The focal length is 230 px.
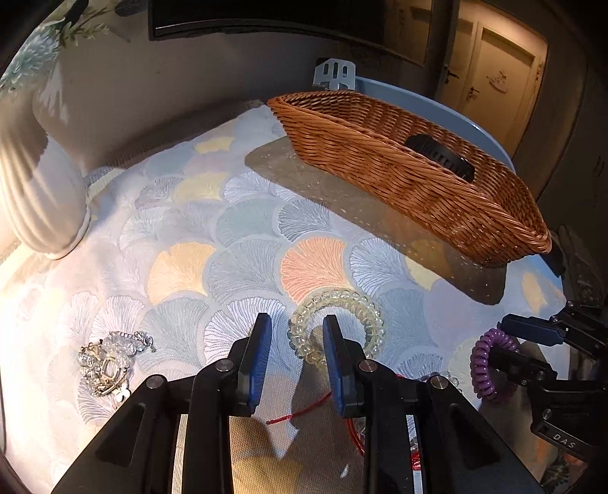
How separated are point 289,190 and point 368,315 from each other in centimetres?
12.8

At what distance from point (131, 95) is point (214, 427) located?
0.344 meters

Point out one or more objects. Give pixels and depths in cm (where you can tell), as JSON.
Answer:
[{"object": "patterned cloth", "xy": [247, 228], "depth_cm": 17.4}, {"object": "purple coil bracelet", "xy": [481, 361]}, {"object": "clear coil bracelet", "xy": [357, 304]}, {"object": "white ribbed vase", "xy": [38, 198]}, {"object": "wicker basket", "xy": [448, 198], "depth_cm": 14.0}]

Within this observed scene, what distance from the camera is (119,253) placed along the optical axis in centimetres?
15.1

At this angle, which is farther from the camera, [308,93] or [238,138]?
[238,138]

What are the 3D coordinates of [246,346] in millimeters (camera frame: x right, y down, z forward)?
(-24, 39, 100)

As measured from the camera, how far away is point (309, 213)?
0.617 ft

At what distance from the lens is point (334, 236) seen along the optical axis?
17.5 cm

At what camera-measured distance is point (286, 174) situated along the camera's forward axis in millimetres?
221

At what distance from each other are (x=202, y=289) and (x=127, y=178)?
0.179 m

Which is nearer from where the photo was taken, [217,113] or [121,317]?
[121,317]

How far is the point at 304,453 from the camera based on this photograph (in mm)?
88

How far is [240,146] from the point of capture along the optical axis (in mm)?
255

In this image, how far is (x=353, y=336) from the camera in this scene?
12.8cm

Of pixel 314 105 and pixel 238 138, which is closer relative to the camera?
pixel 314 105

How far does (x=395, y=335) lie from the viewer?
12.9 cm

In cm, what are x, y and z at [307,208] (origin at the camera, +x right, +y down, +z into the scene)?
(0.7, -4.3, 19.2)

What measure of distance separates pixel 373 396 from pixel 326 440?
2.17 inches
